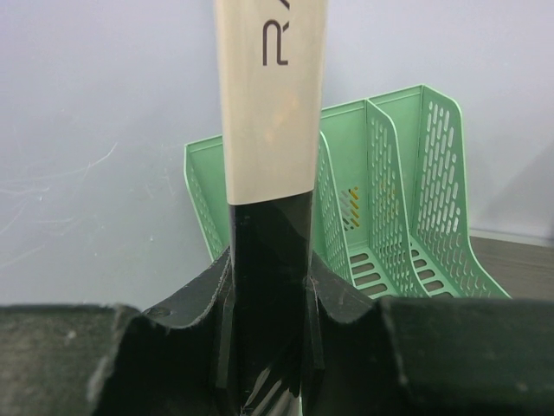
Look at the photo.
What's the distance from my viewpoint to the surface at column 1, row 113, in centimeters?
Approx. 29.9 centimeters.
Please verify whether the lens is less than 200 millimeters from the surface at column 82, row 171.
No.
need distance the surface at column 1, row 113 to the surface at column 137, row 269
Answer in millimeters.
Approx. 240 millimeters.
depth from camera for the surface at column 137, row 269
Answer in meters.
Approx. 0.461 meters.
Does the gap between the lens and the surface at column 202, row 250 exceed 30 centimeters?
Yes.
